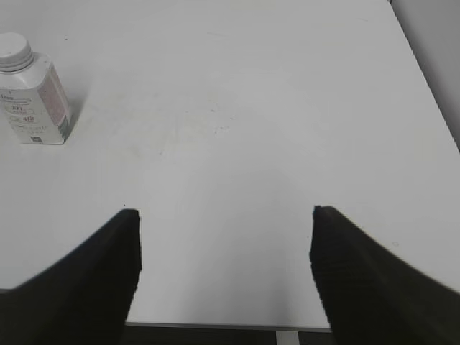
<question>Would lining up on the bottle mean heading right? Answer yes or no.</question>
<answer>no</answer>
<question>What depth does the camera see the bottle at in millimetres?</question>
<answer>367 mm</answer>
